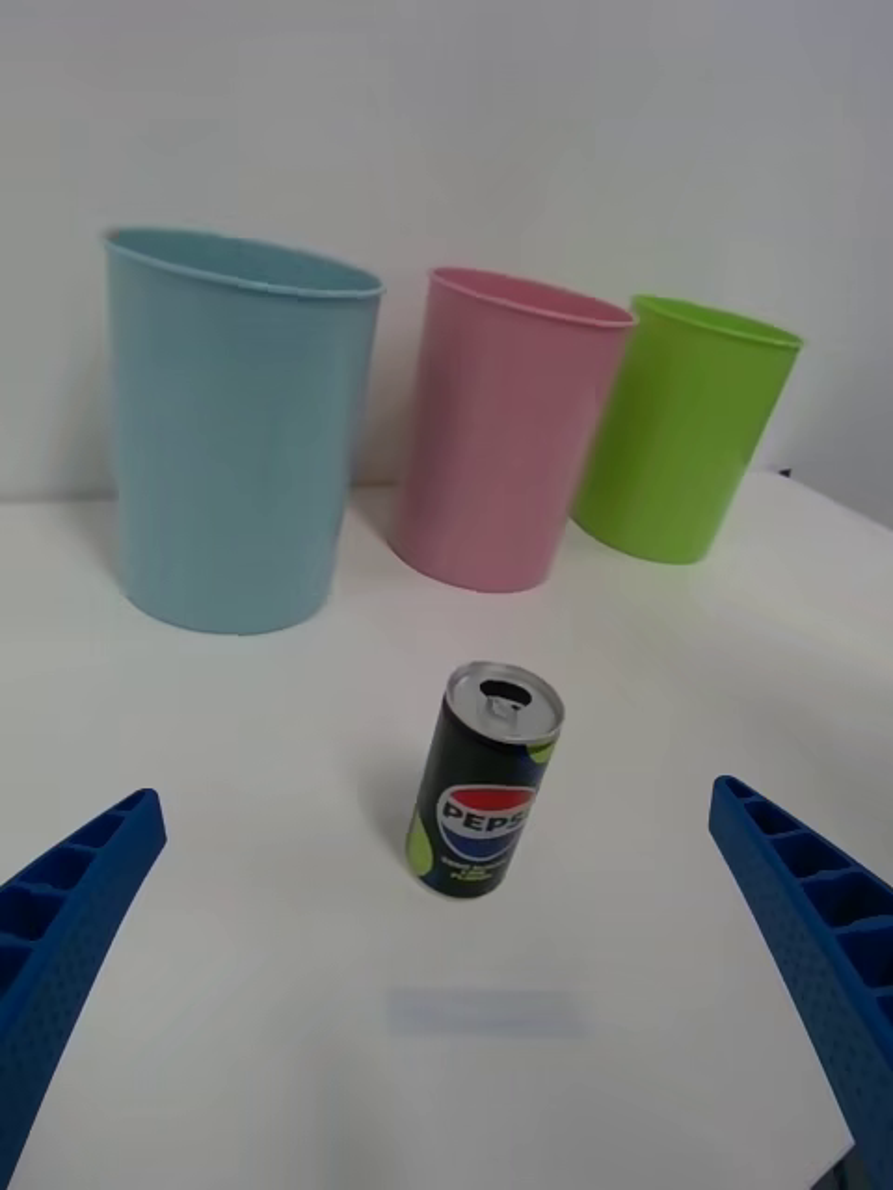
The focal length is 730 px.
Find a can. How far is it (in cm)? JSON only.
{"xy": [488, 781], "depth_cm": 30.5}
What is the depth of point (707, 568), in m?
0.736
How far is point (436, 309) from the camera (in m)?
0.527
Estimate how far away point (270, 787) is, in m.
0.383
